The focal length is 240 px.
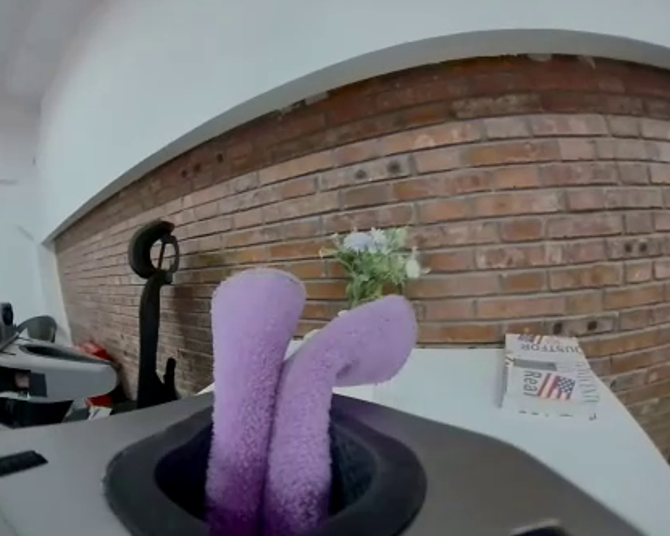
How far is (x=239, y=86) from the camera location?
515mm

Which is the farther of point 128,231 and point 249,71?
point 128,231

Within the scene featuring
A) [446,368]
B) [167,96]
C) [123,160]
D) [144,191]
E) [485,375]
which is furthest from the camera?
[144,191]

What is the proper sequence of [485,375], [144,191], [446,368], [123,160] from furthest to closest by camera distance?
1. [144,191]
2. [123,160]
3. [446,368]
4. [485,375]

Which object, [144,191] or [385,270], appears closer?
[385,270]

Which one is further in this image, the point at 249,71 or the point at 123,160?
the point at 123,160

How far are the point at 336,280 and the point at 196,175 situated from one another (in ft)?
2.099

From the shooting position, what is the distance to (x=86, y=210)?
0.984 m

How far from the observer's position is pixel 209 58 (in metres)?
0.518

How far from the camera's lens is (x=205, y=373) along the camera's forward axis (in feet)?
2.896

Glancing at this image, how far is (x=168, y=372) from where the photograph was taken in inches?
26.09

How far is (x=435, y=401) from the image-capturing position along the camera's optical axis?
0.413 m

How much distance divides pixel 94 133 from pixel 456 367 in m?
1.708

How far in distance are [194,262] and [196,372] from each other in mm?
503

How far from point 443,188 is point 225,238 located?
0.662 metres

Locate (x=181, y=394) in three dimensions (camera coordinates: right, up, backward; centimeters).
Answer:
(-73.7, -65.4, -97.5)

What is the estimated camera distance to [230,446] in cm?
5.5

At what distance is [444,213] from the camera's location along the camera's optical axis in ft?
1.886

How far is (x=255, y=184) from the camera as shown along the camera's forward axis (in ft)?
2.301

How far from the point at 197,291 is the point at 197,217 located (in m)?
0.290

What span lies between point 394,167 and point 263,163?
0.377m

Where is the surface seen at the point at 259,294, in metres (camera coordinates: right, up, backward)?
(-0.029, -0.010, -0.089)

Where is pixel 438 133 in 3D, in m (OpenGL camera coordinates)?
(0.260, 0.317, -0.550)
